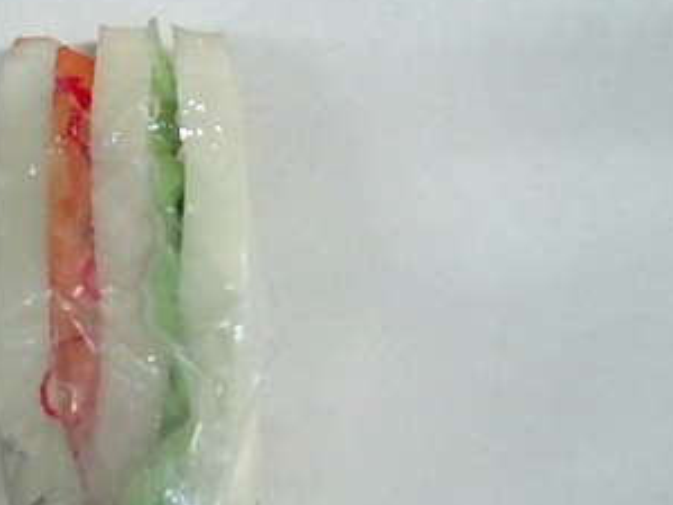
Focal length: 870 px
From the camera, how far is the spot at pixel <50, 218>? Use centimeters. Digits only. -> 13.2
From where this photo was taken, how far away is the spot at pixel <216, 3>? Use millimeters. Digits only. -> 212
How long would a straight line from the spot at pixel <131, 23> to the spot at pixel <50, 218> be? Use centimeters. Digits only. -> 9.0
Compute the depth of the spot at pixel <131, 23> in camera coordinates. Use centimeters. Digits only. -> 20.7
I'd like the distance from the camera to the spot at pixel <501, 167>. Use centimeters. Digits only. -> 24.5
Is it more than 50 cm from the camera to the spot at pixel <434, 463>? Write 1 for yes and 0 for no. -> 0
